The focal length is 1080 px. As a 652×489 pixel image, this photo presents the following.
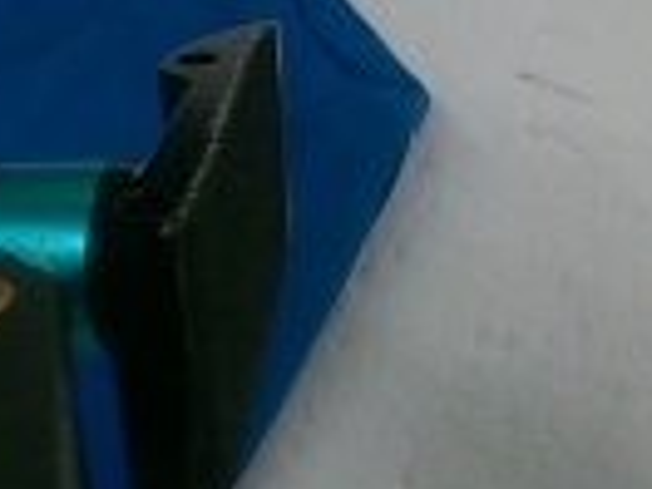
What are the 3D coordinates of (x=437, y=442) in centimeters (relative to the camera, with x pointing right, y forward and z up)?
(1.6, 15.3, -2.7)

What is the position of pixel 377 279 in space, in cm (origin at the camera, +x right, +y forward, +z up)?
(0.8, 16.6, -0.5)

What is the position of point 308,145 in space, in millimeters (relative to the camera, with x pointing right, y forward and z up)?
(-3, 175, 16)

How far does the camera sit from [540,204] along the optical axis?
0.17 m

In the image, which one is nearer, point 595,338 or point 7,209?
point 7,209

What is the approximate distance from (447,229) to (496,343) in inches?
0.80

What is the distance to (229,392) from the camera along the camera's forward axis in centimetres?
8.8

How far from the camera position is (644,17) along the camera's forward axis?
7.06 inches

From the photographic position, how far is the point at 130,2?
0.626 ft

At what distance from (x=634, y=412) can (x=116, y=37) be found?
0.11 meters

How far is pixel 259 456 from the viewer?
0.16 m

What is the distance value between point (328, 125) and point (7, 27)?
0.219ft

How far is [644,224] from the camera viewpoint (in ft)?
0.53

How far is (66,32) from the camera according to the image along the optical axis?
0.19 metres

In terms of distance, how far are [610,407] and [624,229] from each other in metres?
0.03

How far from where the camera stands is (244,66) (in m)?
0.10

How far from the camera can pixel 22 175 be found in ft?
0.30

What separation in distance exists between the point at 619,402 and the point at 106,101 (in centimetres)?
9.7

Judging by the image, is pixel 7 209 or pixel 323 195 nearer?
pixel 7 209
